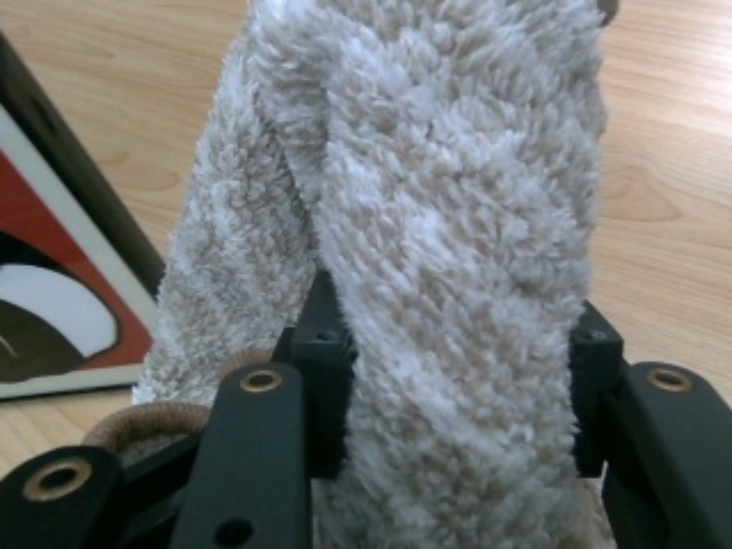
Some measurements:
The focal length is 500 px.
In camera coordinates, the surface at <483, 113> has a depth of 7.2 centimeters.
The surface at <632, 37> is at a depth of 21.6 centimeters.
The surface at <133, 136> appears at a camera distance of 27.6 centimeters.
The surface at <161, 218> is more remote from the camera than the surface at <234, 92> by 14.5 centimeters.
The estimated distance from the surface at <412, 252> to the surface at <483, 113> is 2.3 centimeters.
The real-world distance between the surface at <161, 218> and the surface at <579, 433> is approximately 21.7 centimeters.
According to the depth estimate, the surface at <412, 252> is 7.4 centimeters from the camera.
